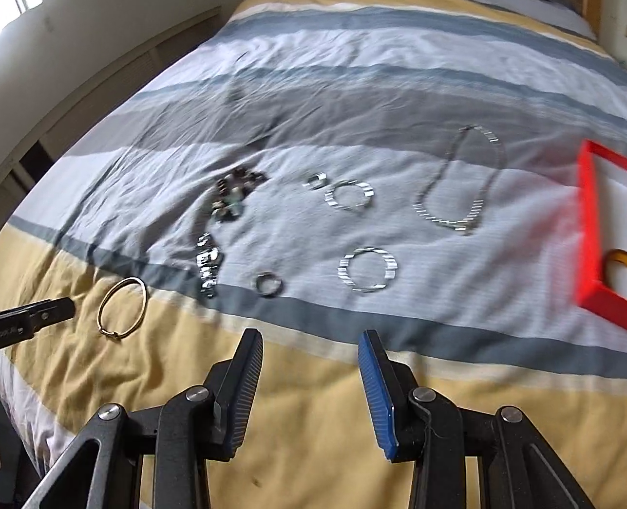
Operator: Is the surface at x=204, y=21 or is the surface at x=390, y=489 the farther one from the camera?
Robot: Out of the surface at x=204, y=21 and the surface at x=390, y=489, the one further from the camera is the surface at x=204, y=21.
Operator: I want to know how far the surface at x=391, y=45 is from the camera.
Robot: Along the camera's viewing axis, the surface at x=391, y=45 is 50.3cm out.
Operator: Tell which is farther away: the surface at x=230, y=485 or the surface at x=512, y=263.
Robot: Measured from the camera, the farther of the surface at x=230, y=485 and the surface at x=512, y=263 is the surface at x=512, y=263.
Operator: Can you measure the surface at x=390, y=489 to the surface at x=391, y=45?
Robot: From the surface at x=390, y=489 to the surface at x=391, y=45 it is 69.3cm.
